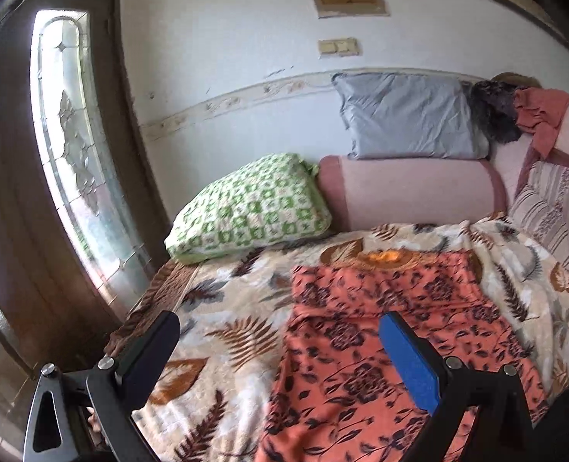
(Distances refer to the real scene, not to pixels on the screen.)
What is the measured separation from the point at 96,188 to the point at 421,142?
134.6cm

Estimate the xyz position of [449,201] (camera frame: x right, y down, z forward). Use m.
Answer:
(0.598, -0.114, 0.704)

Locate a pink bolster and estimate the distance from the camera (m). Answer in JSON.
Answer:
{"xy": [410, 191], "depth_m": 0.737}

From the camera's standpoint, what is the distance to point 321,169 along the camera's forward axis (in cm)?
89.6

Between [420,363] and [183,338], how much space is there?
0.510m

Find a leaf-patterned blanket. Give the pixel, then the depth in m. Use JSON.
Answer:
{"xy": [232, 326], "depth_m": 0.476}

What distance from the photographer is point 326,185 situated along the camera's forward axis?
0.836m

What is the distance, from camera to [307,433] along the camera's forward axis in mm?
236

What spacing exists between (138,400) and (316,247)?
0.673m

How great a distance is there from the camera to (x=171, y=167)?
114.7cm

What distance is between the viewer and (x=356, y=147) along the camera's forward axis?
2.786 ft

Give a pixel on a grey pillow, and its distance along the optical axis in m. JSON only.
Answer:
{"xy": [406, 114], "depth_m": 0.754}

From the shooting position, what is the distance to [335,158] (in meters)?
0.933

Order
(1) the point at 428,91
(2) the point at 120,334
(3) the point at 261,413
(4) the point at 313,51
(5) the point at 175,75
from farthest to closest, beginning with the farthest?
(5) the point at 175,75
(4) the point at 313,51
(1) the point at 428,91
(2) the point at 120,334
(3) the point at 261,413

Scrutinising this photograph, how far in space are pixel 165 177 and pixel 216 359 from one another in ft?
3.591

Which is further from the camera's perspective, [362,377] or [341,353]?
[341,353]

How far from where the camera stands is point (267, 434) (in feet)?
0.763

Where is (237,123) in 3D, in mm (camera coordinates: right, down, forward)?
(-213, -503, 1008)

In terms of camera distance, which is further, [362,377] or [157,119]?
[157,119]

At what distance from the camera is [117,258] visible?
0.868 meters

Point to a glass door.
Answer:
[74, 152]

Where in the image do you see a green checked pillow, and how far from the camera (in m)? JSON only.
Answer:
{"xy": [251, 207], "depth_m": 0.704}
